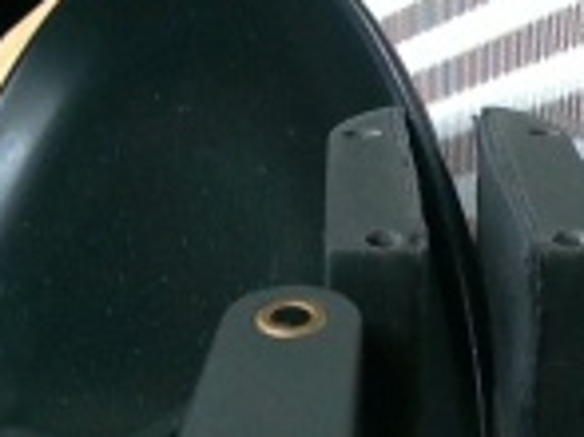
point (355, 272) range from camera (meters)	0.077
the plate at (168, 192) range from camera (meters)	0.194
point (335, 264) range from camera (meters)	0.077
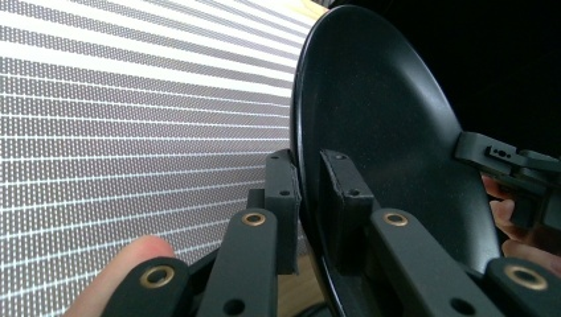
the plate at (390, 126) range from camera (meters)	0.197
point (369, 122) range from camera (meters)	0.186
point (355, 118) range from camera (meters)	0.180
